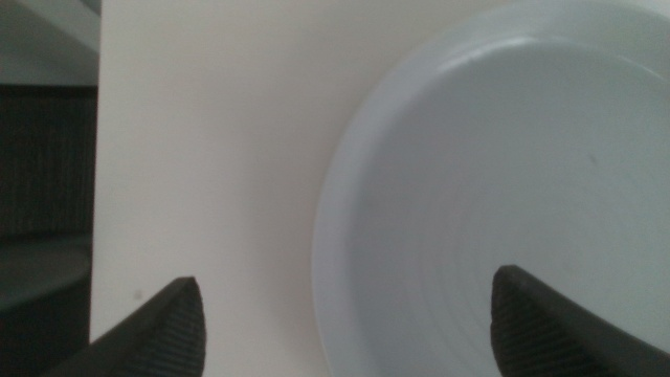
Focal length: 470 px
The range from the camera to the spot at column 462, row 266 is 0.19 m.
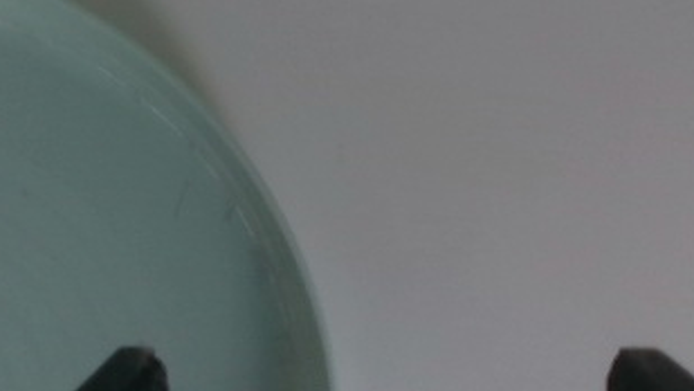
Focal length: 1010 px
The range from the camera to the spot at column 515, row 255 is 0.21 m.
